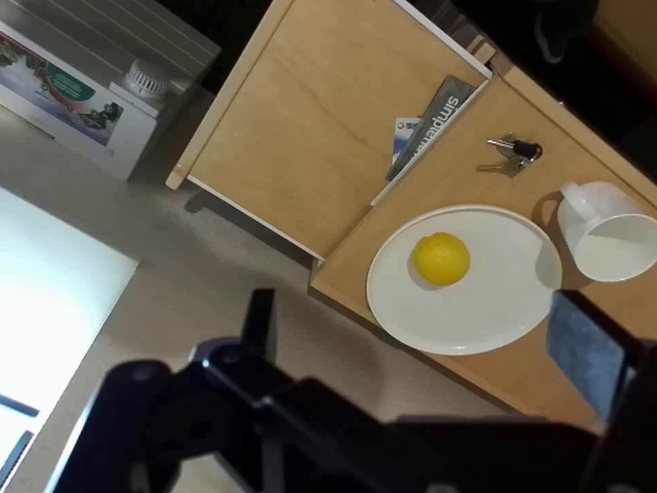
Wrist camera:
Prompt: How much distance separates the camera from the pulled-out drawer at (300, 129)?
Response: 0.659 meters

Prompt: what depth is the spot at pixel (602, 178) at
Response: 0.645 meters

Prompt: Looking at this photo, what's the depth of the grey strip at (427, 133)?
Response: 0.649 meters

Prompt: Compared with the spot at pixel (239, 373), is the spot at pixel (315, 48) closer to the camera?
Response: no

Prompt: distance from camera to the spot at pixel (569, 266)?
Response: 0.731 meters

